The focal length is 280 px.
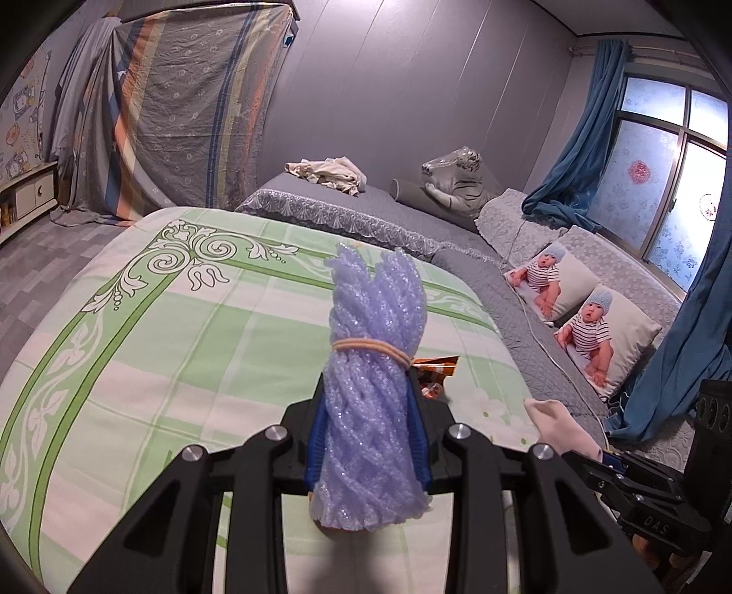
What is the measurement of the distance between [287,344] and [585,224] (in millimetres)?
1858

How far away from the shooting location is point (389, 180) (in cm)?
206.0

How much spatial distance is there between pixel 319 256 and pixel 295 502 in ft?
1.308

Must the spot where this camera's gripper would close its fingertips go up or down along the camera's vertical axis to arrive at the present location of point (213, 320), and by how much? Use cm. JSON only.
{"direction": "up", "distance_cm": 2.4}

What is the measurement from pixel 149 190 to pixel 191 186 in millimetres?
349

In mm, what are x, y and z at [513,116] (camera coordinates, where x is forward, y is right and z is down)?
(1743, 1264, -1673)

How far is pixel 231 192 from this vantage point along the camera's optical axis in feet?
5.075

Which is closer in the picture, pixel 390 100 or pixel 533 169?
pixel 390 100

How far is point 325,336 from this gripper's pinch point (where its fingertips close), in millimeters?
217

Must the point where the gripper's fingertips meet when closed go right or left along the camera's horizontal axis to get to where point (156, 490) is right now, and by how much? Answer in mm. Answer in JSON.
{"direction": "left", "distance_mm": 54}

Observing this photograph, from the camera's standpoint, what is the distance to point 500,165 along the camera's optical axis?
2014 mm

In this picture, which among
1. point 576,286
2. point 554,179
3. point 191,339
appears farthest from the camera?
point 554,179

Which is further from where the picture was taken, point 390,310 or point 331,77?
point 331,77

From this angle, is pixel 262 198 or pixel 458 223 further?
pixel 458 223

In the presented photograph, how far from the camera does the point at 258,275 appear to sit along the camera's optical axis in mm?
390

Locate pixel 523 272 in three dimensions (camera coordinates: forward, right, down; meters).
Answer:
(1.232, 0.778, -0.193)

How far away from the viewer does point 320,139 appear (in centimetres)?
182.8

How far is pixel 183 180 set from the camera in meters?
1.399

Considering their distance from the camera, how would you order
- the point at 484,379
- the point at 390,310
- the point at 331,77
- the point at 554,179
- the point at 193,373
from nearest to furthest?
the point at 390,310 < the point at 193,373 < the point at 484,379 < the point at 554,179 < the point at 331,77

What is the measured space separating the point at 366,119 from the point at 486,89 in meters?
1.059

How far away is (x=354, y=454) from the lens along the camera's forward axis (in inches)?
3.41

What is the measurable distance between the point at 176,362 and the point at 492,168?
2549mm

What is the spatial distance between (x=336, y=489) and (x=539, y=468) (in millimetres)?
64

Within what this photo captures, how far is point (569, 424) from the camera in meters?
0.149

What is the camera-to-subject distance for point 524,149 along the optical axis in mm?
1921

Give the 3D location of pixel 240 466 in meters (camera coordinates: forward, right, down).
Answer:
(0.061, -0.034, 0.041)

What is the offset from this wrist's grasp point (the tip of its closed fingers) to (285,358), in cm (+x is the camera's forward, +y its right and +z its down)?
(16.2, -8.7, 1.7)
